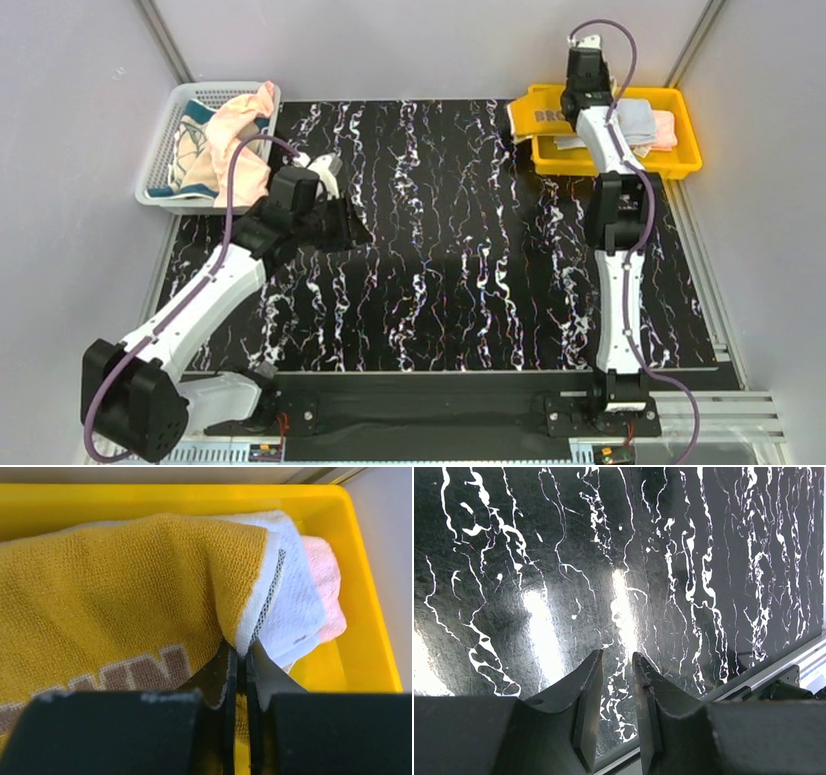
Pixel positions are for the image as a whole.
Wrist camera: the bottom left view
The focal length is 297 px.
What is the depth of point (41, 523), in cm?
17.2
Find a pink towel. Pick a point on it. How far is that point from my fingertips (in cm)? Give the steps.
Where the fingertips would meet: pixel (241, 639), depth ≈ 14.9 cm
Pink towel: pixel (327, 571), depth ≈ 30.6 cm
Forward = object depth − fingertip depth = 30.6 − 14.9 = 15.7 cm
Right of the fingertips ≈ 8.7 cm
Down from the fingertips ≈ -5.0 cm
Straight-line distance = √(forward² + right² + down²) = √(15.7² + 8.7² + (-5.0)²) = 18.6 cm
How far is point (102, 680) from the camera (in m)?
0.15
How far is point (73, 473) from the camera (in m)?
0.19
